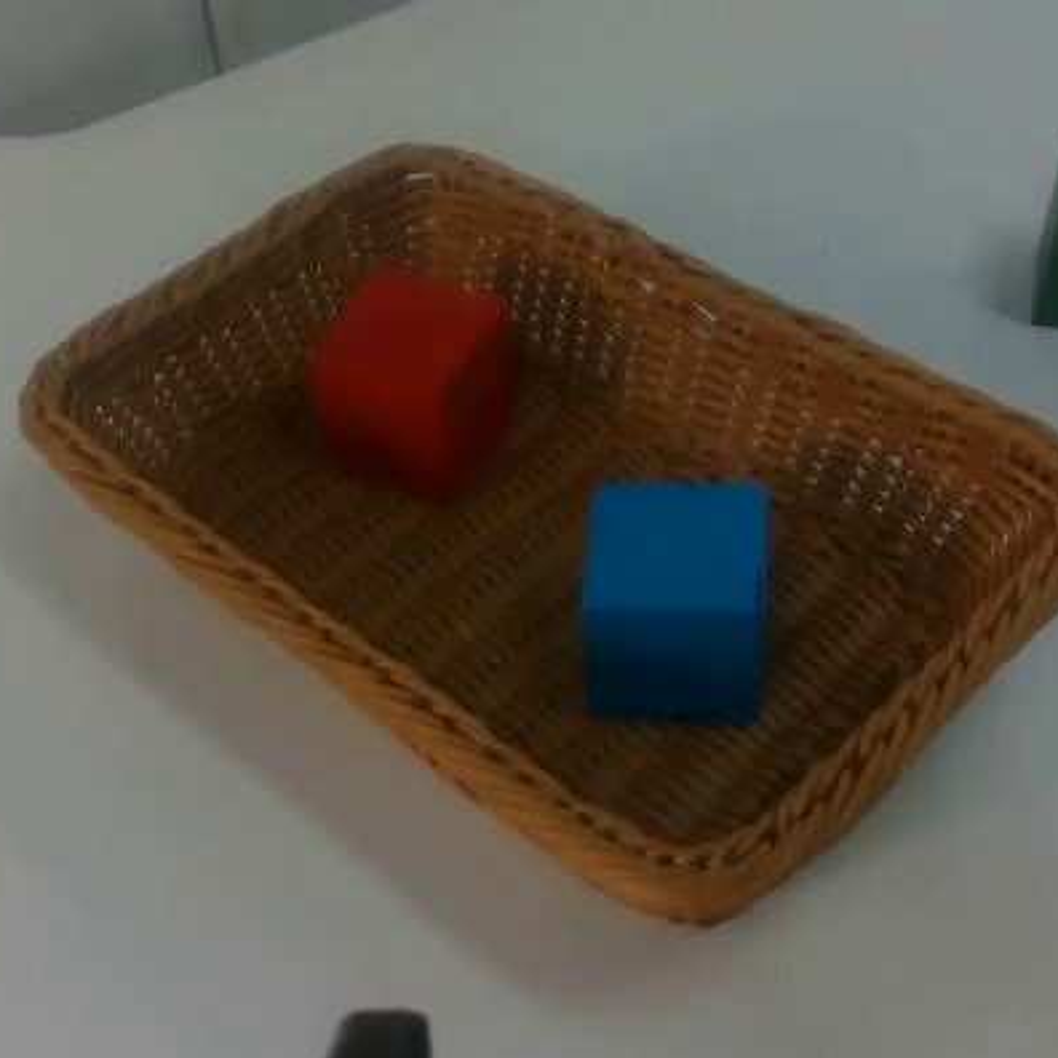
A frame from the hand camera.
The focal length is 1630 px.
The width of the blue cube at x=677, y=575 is 49 mm.
